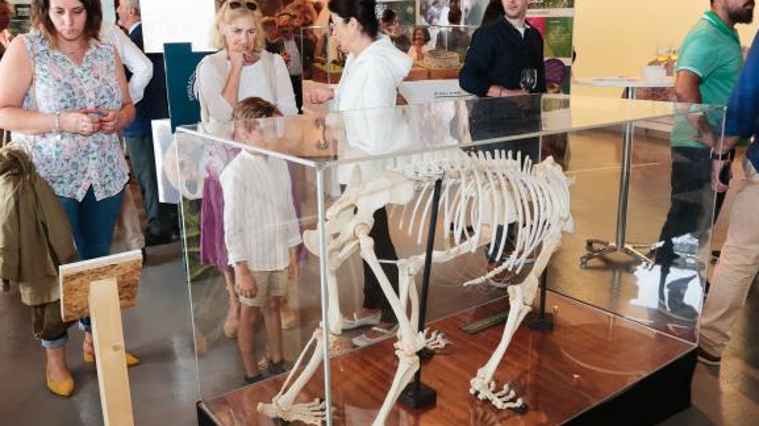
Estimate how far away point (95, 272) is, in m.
1.857
